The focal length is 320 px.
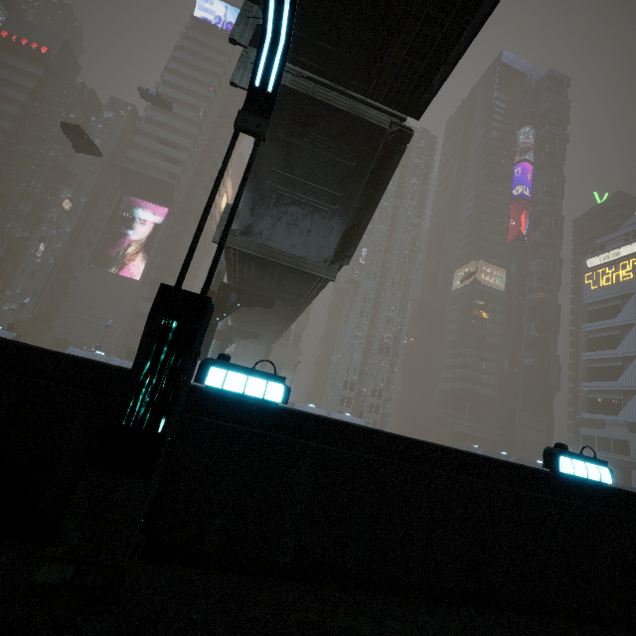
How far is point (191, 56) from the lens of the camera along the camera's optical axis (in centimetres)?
6209

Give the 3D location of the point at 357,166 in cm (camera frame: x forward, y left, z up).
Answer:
(1148, -142, 547)

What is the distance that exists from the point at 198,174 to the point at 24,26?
122 feet

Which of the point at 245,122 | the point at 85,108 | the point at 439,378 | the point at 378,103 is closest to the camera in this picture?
the point at 245,122

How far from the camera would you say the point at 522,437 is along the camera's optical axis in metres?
65.6

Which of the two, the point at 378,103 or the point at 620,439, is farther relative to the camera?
the point at 620,439

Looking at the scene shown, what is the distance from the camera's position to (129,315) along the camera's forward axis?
176 ft

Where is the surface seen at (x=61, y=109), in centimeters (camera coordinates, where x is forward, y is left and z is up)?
(5825, 4706, 3814)

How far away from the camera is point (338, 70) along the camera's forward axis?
32.2 ft

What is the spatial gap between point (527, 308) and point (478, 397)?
24.2 meters

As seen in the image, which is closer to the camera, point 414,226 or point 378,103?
point 378,103

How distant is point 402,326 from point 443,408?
73.1ft

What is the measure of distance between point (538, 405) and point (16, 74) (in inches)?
4630

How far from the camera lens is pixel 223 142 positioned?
2660 inches

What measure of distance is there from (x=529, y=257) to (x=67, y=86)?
342 feet

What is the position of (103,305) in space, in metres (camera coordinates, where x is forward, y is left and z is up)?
(51.97, 35.00, 2.03)

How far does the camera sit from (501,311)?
7600 centimetres

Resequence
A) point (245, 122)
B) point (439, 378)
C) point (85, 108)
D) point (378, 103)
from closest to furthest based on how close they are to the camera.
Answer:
point (245, 122) < point (378, 103) < point (85, 108) < point (439, 378)

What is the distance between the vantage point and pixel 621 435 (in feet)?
176

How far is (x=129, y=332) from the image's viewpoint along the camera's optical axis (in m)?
55.2

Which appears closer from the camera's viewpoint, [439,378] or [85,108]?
[85,108]

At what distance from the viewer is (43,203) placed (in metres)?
54.4

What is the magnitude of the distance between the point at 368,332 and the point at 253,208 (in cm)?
5649
